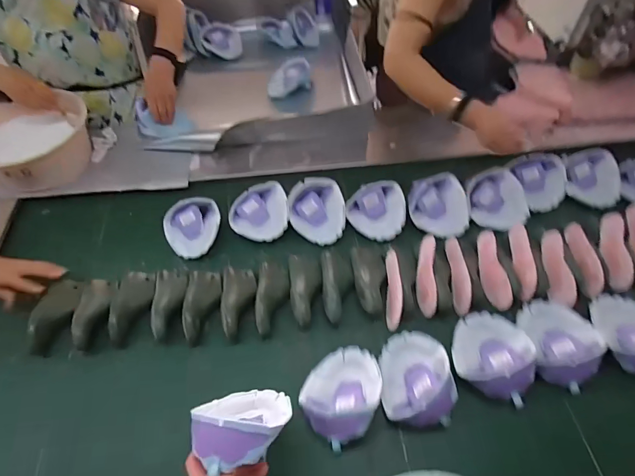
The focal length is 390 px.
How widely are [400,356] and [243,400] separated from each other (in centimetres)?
30.1

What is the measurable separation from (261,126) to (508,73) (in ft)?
2.752

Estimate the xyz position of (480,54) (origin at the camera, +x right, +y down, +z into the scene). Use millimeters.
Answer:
(465, -521, 1104)

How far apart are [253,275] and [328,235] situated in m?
0.194

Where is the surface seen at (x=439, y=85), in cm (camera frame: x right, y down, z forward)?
(29.6, -37.1, 94.2)

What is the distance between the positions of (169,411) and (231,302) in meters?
0.221

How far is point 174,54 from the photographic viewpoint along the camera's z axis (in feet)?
3.465

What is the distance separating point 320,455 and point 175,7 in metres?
1.136

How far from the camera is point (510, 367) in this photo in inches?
26.93

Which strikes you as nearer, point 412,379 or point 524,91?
point 412,379

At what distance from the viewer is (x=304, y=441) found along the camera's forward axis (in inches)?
26.42

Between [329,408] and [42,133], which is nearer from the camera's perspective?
[329,408]

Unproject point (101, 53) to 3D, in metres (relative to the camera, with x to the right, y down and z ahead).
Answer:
(-0.600, -0.513, 1.080)

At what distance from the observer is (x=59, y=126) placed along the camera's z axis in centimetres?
104.0

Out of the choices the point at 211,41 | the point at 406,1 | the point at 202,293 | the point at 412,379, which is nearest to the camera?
the point at 412,379

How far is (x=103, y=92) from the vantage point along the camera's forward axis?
114.7 cm

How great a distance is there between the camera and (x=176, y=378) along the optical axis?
0.697 metres

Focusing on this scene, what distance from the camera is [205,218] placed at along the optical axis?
91.9 cm

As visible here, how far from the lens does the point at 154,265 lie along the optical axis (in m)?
0.915

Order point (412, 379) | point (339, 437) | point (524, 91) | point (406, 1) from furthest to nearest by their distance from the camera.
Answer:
point (524, 91)
point (406, 1)
point (412, 379)
point (339, 437)

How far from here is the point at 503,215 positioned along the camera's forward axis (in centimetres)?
93.7

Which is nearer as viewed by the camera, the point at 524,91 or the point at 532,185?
the point at 532,185

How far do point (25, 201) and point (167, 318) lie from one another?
53.5 centimetres
